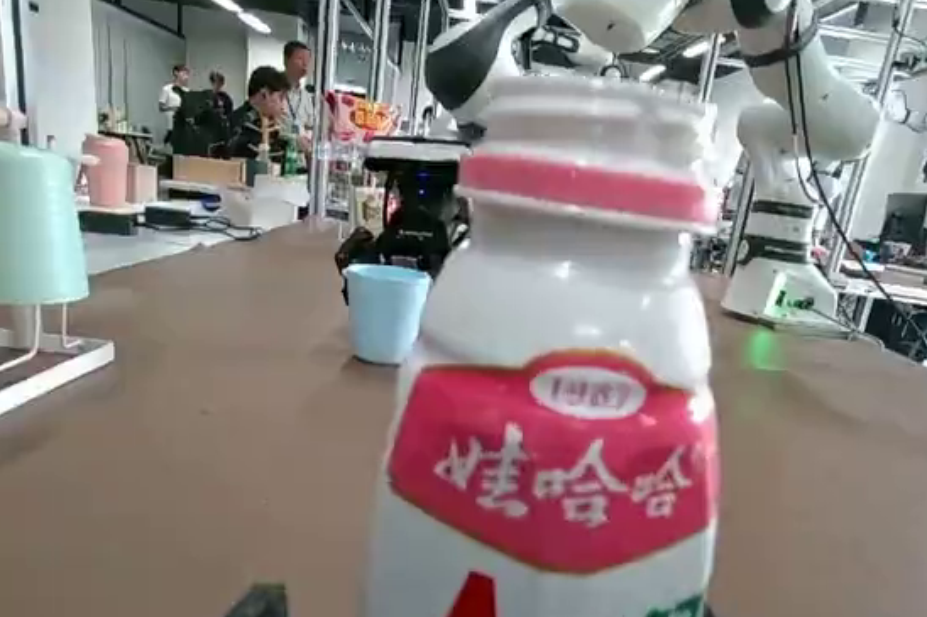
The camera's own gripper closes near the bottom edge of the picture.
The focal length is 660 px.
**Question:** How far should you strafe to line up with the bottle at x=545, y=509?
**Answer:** Right by 1.3cm.

